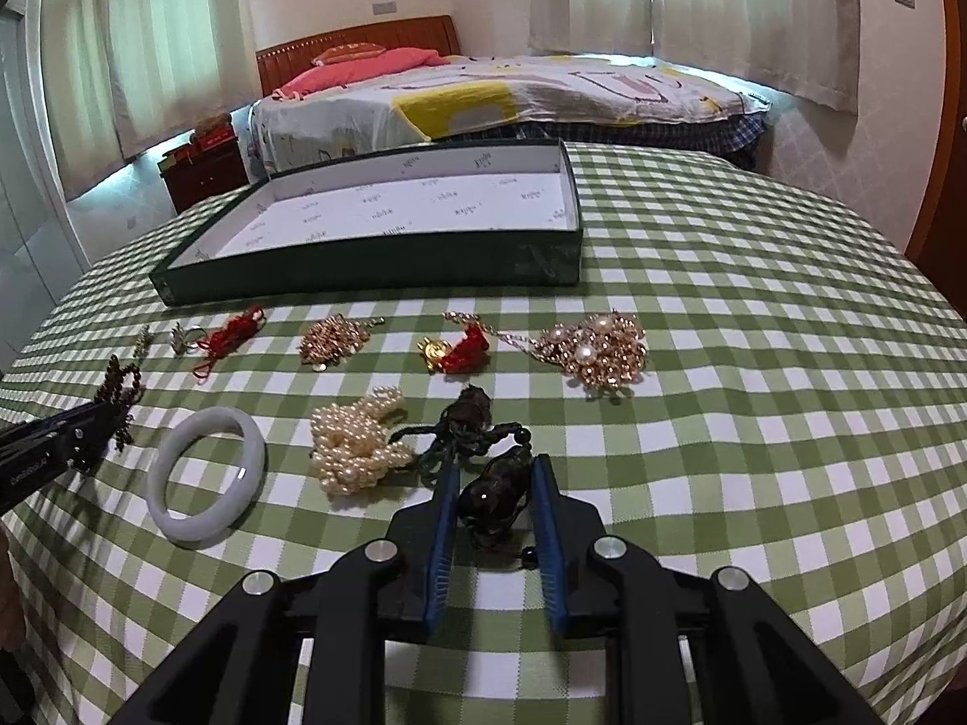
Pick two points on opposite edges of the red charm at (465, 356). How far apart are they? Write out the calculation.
Physical size ≈ 2.2 cm
Edge pixels: (452, 373), (484, 335)
Size in pixels = √((484 − 452)² + (373 − 335)²) = 50 px
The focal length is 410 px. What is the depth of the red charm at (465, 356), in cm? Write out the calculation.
Depth = focal length × physical size / size in pixels = 410 × 2.2 / 50 = 18.0 cm
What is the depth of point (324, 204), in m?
0.36
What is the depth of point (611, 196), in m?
0.32
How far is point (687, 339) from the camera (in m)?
0.19
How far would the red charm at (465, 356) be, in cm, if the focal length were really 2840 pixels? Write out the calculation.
Depth = focal length × physical size / size in pixels = 2840 × 2.2 / 50 = 125.0 cm
